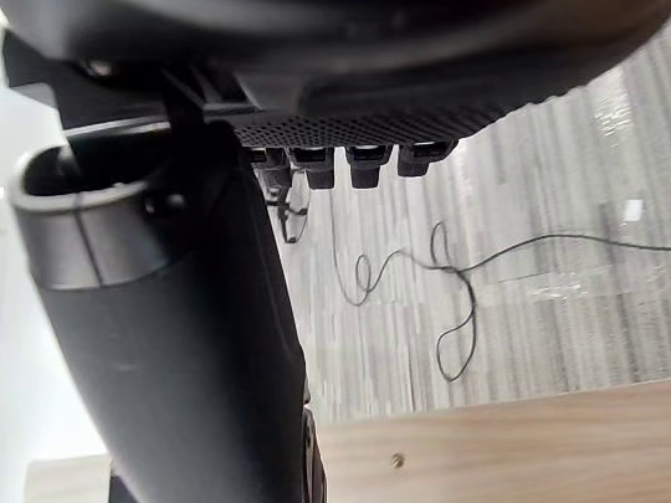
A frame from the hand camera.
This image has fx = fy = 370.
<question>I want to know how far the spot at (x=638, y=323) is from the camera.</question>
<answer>70.7 centimeters.</answer>
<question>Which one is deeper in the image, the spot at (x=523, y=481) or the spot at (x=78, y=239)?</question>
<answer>The spot at (x=523, y=481).</answer>
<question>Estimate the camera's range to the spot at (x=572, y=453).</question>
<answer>29.3 centimeters.</answer>
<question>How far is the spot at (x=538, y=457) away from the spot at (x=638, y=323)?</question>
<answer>59.0 centimeters.</answer>
